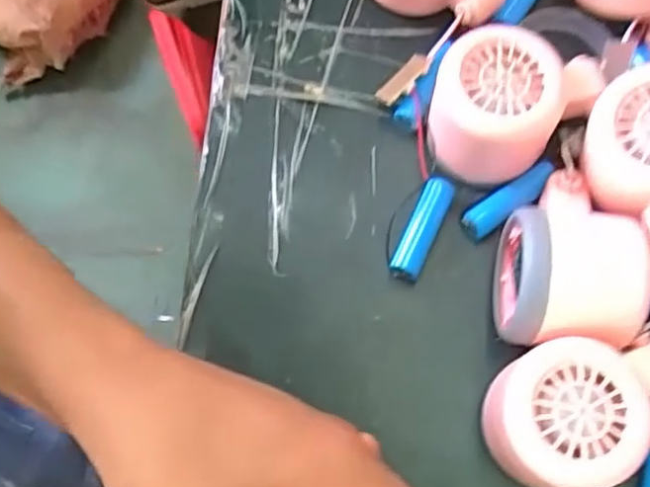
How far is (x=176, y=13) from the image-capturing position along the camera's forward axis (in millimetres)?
663

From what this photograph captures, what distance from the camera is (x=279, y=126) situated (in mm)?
337

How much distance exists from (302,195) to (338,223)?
2.5 cm

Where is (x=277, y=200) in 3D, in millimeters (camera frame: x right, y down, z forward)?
(-22, -21, 324)

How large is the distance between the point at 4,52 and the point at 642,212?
1137mm

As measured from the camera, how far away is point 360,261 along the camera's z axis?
12.18 inches

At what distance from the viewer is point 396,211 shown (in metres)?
0.316

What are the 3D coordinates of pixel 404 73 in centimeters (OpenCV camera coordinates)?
(4.0, -8.4, 32.6)

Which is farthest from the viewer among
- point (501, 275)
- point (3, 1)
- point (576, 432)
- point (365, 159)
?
point (3, 1)

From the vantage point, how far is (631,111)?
0.259 m

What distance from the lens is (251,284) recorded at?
30.8cm

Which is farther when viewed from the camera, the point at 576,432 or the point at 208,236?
the point at 208,236

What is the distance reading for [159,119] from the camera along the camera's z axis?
3.891ft

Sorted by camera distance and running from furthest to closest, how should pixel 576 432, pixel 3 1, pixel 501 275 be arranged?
pixel 3 1 > pixel 501 275 > pixel 576 432

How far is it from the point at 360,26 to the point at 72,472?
1.036ft

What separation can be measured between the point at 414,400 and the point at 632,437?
9.9 centimetres

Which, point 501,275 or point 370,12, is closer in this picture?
point 501,275

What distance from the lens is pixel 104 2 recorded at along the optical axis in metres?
1.240

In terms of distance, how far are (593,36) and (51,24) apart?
97.9 cm

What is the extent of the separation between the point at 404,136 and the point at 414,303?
0.289ft

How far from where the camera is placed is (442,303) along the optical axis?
0.304m

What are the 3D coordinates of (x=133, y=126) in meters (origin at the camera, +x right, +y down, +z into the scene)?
(-0.329, -0.201, 1.189)
